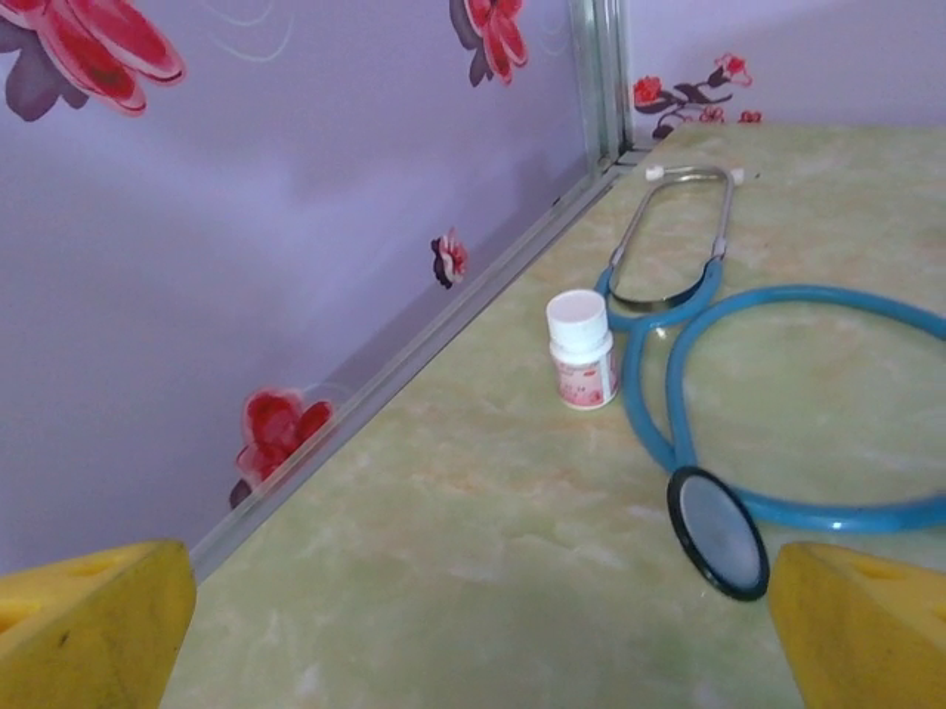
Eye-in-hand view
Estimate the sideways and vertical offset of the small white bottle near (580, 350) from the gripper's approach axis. It's 4.2cm right and 4.9cm down in the gripper's frame.
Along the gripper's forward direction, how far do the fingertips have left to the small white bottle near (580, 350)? About 15.2cm along the axis.
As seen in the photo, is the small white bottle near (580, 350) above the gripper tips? Yes.
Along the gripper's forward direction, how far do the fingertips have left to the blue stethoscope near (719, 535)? About 7.3cm along the axis.
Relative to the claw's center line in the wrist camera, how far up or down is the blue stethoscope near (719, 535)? It's 7.5cm down.
